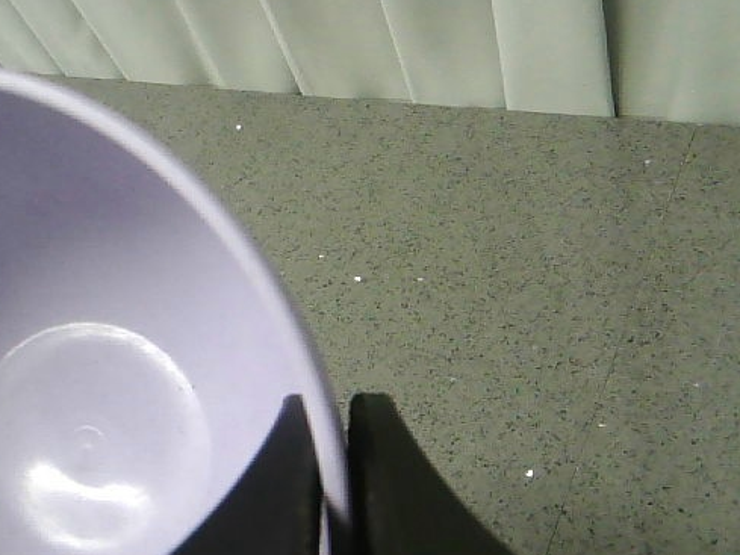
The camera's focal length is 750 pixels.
how far away is pixel (136, 256) from pixel (18, 437)
(A) 2.9 centimetres
(B) 5.3 centimetres
B
Now find how far pixel (173, 356) is from pixel (236, 239).
(A) 4.1 centimetres
(B) 5.8 centimetres
B
Work out how far pixel (173, 356) is from the camera's viewpoint.
(A) 52.6 centimetres
(B) 29.1 centimetres
(C) 16.0 centimetres
C
At what distance from the camera does pixel (619, 525) appear?
(A) 60.4 centimetres
(B) 42.7 centimetres
B
Tell me the distance from the viewpoint to pixel (136, 256).
(A) 14.8 centimetres
(B) 21.0 centimetres
A
How far is pixel (712, 74) beyond pixel (236, 239) as seen from the camera?
(A) 46.9 centimetres
(B) 21.4 centimetres
(C) 9.8 centimetres
(D) 4.5 centimetres
A
Please report the distance between the lens and pixel (18, 437).
(A) 32.7 centimetres
(B) 16.5 centimetres
B
What depth does the camera see pixel (80, 421) at?
(A) 16.4 centimetres
(B) 8.0 centimetres
(C) 3.9 centimetres
A
